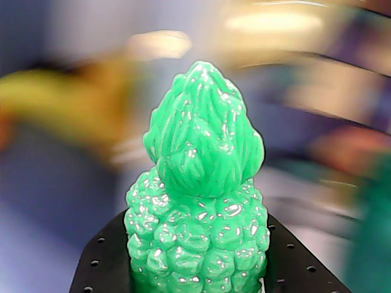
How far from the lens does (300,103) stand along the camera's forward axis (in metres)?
0.33

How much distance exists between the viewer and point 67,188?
1.108ft
